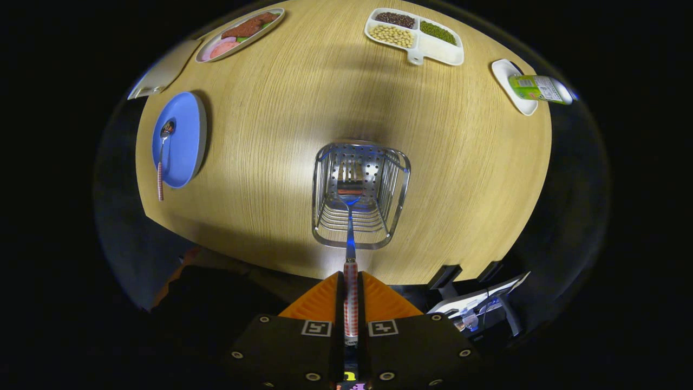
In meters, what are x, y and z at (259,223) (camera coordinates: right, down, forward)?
(-0.154, 0.042, 0.269)

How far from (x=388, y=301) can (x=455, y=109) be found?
0.853 feet

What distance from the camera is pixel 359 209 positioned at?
239 millimetres

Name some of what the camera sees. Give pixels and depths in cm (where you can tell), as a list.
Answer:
- spoon [168, 129]
- wood-grain desk [270, 189]: 24.0 cm
- blue plate [187, 141]
- wire cutlery holder [398, 189]

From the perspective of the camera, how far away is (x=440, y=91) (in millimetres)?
168

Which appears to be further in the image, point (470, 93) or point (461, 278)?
point (461, 278)

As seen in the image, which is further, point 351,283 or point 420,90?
point 420,90

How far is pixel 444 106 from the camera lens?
0.18 m

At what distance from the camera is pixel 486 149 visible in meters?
0.20

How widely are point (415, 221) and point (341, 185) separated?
0.431 feet

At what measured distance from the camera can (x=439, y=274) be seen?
1.006 ft

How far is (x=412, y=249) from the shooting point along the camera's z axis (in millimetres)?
284

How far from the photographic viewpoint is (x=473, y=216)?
25.3cm

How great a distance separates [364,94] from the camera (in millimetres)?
179

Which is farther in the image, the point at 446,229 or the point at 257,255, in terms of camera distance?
the point at 257,255

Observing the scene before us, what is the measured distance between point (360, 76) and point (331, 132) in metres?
0.10

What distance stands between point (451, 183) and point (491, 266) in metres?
0.31

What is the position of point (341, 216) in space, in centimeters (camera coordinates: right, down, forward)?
(-1.3, 2.2, 24.2)
